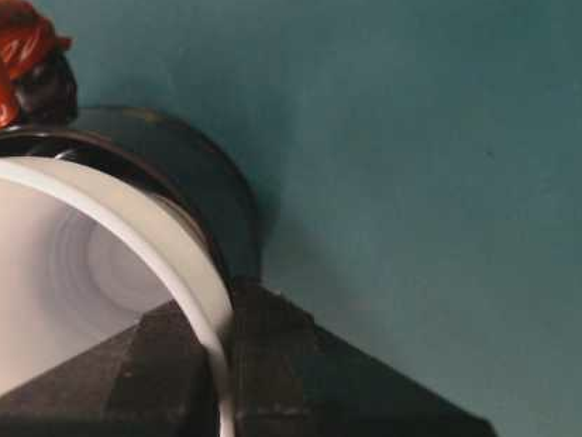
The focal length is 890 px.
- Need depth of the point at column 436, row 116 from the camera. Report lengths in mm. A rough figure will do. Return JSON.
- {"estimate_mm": 219}
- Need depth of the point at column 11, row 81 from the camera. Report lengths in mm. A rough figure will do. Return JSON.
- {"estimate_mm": 185}
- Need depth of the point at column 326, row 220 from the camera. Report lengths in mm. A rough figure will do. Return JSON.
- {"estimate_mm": 227}
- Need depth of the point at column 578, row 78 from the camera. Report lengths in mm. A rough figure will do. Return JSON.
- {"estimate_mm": 215}
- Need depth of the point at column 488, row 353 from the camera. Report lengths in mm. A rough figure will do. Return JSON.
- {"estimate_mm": 230}
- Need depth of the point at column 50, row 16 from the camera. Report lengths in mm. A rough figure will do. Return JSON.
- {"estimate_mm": 222}
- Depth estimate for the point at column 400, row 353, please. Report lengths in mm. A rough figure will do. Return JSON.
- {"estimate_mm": 232}
